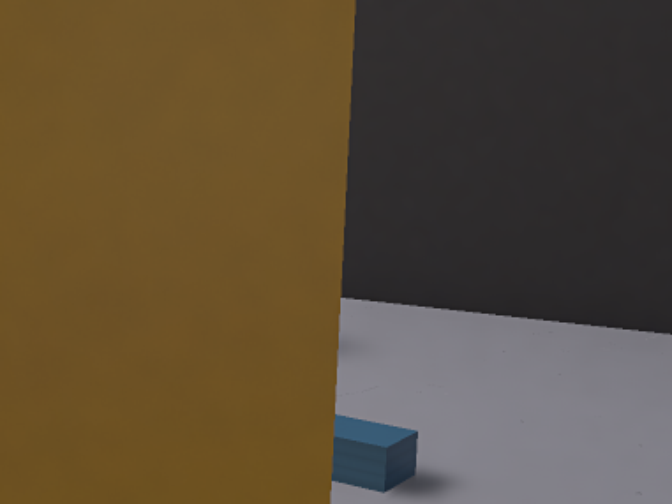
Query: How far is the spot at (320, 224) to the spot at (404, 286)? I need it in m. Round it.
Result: 0.63 meters
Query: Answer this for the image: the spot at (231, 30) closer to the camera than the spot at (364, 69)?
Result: yes
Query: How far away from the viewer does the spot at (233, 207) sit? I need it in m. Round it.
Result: 0.21 meters
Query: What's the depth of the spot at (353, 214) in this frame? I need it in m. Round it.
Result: 0.84 meters
